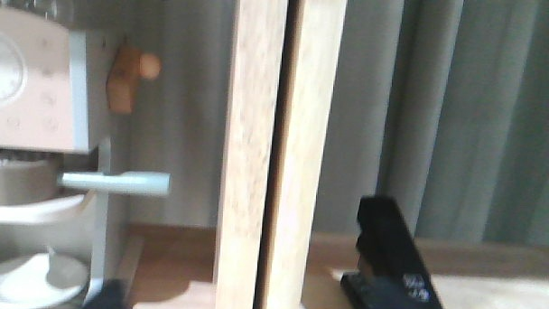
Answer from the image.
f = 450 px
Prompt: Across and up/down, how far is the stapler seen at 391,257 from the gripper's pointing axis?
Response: The gripper should go 115 mm to the right and 102 mm down.

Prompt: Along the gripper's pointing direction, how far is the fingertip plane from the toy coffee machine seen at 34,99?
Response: Approximately 167 mm.

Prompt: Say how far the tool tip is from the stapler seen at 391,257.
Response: 255 mm from the fingertips.

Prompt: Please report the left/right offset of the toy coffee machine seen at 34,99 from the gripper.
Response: From here, 122 mm to the left.

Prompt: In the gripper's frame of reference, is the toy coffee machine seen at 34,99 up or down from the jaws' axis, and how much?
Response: A correction of 27 mm up.

